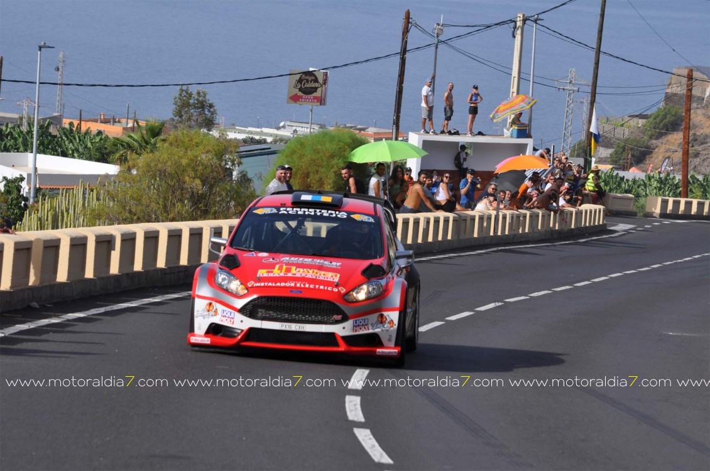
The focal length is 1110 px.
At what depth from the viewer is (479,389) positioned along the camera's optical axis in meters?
9.52

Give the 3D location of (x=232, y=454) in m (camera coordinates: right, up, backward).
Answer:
(-0.72, -1.29, -6.54)

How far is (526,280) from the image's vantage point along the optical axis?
21.0m

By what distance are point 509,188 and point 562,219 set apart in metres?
5.67

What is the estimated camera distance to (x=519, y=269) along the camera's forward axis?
23.0 metres

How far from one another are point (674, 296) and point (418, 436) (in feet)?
45.5

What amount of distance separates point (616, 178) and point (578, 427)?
53.1m

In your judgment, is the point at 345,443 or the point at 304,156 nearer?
the point at 345,443

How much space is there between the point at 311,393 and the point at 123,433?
2.04 meters

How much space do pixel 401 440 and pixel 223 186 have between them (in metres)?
30.9

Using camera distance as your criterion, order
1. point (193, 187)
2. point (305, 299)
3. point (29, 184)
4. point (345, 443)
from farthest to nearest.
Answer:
1. point (29, 184)
2. point (193, 187)
3. point (305, 299)
4. point (345, 443)

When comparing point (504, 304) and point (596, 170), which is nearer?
point (504, 304)

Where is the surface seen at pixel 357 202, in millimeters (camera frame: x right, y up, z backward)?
(30, 345, -11625)

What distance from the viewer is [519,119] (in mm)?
49438

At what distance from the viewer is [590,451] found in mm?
7516

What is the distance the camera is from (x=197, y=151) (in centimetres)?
3794

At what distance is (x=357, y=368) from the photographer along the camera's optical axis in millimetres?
9961

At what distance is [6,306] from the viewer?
11867mm

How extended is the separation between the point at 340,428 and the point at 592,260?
66.0ft

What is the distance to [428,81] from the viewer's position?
41.0 meters

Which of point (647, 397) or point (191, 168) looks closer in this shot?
point (647, 397)

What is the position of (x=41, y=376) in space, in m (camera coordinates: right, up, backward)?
(-2.42, -1.09, -8.59)

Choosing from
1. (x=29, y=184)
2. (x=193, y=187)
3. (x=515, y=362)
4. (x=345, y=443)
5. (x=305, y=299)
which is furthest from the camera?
(x=29, y=184)
